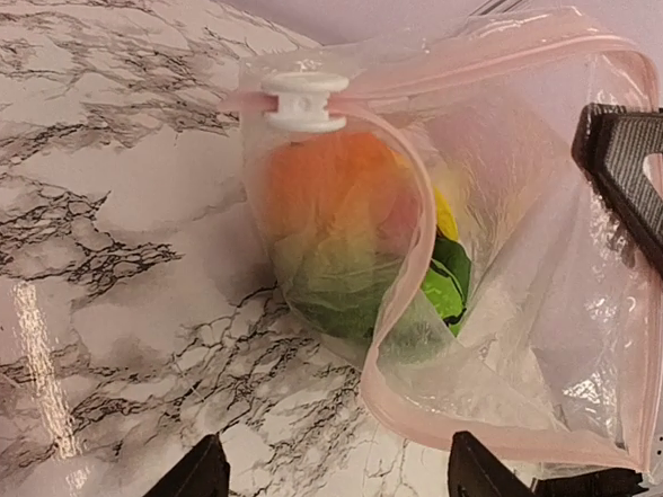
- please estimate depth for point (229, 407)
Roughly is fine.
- roughly 189 millimetres
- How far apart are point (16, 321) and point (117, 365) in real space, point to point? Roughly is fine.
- roughly 54 millimetres
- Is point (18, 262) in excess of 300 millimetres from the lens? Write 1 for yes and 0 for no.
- 0
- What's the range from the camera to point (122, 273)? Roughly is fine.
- roughly 181 millimetres
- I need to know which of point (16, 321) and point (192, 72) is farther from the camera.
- point (192, 72)
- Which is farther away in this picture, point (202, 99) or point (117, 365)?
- point (202, 99)
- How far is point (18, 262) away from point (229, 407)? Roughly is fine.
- roughly 134 millimetres
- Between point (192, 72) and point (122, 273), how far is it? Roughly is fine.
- roughly 196 millimetres
